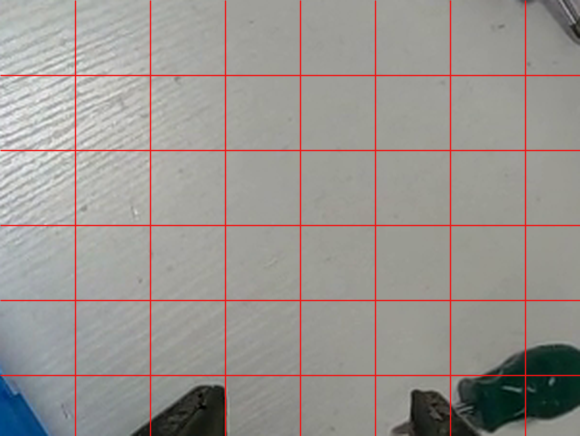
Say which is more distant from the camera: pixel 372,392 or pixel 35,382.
Pixel 372,392
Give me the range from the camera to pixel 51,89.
303mm
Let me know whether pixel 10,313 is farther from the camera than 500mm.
Nope
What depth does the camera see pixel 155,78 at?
316mm
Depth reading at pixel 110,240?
303mm
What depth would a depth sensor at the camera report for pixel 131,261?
305mm
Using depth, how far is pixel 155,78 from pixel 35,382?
128mm
